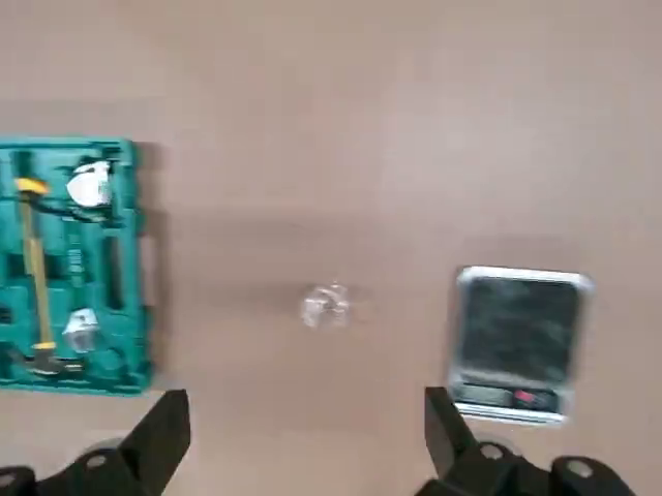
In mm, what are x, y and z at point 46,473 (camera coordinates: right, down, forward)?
(-450, 353, 627)

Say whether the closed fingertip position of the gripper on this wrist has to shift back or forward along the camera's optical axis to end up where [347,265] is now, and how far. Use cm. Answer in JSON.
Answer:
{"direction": "forward", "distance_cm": 37.7}

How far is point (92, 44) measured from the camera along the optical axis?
0.520 metres

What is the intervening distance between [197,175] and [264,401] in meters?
0.331

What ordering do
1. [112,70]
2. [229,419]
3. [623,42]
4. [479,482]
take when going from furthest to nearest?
[229,419], [112,70], [623,42], [479,482]

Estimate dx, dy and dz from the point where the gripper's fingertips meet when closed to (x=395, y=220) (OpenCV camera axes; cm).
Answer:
(9.0, -9.2, 36.2)

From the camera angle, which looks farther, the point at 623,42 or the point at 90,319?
the point at 90,319

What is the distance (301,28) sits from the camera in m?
0.493

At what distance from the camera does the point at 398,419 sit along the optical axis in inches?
21.93

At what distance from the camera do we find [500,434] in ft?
1.790

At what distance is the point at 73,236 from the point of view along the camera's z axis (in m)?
0.528

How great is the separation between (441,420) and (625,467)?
0.607 meters

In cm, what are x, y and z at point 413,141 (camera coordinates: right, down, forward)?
(10.1, -13.6, 50.0)

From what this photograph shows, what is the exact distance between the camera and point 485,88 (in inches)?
19.00

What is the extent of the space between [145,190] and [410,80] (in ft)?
1.236

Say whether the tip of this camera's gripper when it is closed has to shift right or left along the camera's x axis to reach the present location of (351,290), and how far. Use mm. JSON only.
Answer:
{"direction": "right", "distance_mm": 34}

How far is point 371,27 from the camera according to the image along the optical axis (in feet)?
1.591

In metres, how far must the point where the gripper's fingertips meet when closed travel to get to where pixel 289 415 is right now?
0.459

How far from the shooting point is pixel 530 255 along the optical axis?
50.8 centimetres

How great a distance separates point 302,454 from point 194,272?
0.306 meters

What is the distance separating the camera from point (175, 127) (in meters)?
0.527

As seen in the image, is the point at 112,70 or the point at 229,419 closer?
the point at 112,70

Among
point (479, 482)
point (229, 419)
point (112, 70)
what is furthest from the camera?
point (229, 419)

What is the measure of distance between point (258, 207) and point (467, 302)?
0.295m

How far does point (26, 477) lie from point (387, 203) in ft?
1.511

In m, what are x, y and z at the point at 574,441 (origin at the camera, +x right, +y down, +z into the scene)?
(0.328, 0.260, 0.537)

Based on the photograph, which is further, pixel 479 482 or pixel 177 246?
pixel 177 246
